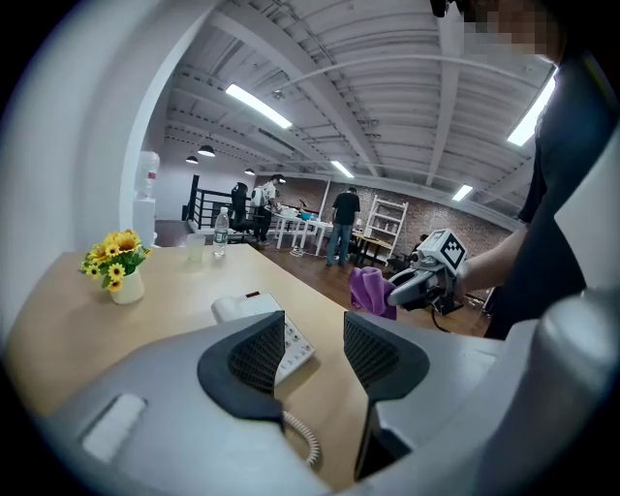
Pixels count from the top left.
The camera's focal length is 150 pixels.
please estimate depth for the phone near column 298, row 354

Approx. 27.1 cm

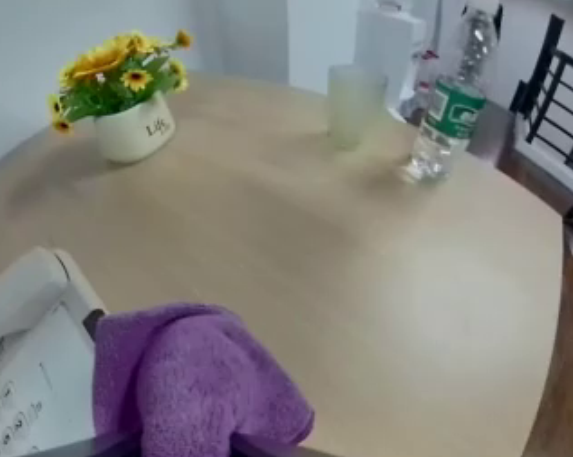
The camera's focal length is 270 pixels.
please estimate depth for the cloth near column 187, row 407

Approx. 6.9 cm

